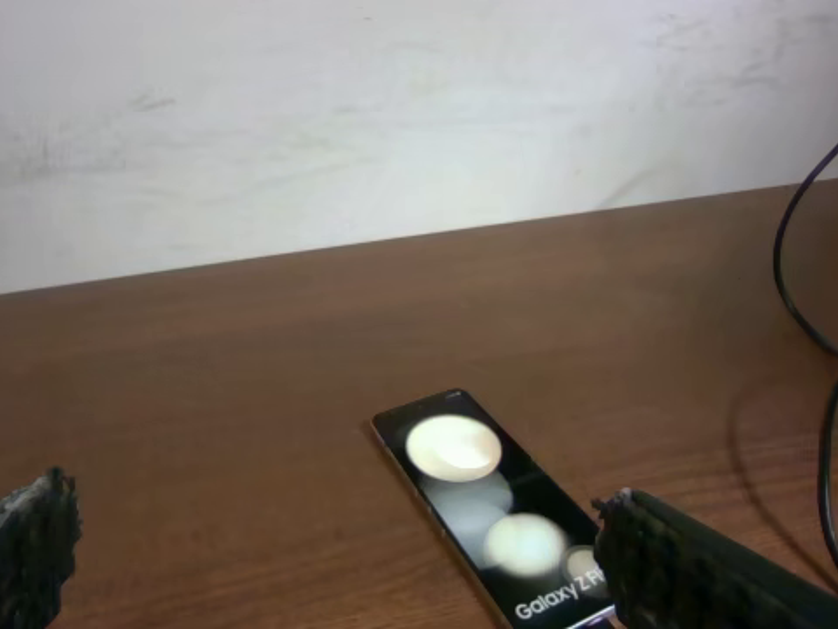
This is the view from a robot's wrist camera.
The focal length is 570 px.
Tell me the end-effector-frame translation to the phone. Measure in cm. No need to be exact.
Right 9 centimetres, down 15 centimetres, forward 14 centimetres
